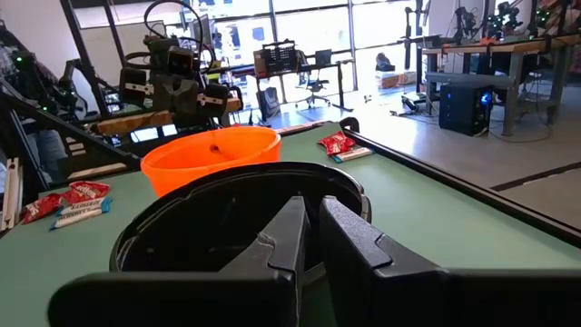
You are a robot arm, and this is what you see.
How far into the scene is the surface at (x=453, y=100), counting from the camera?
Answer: Approximately 3252 mm
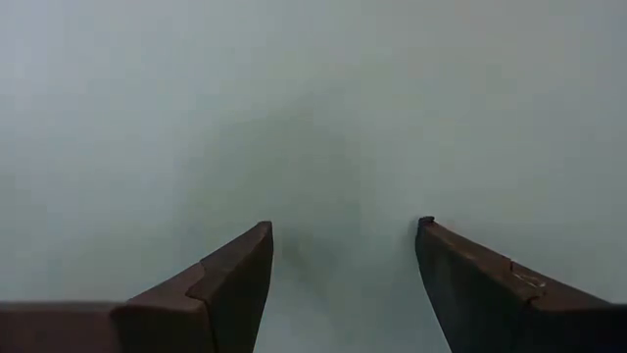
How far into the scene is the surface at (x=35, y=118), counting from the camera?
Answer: Approximately 120 mm
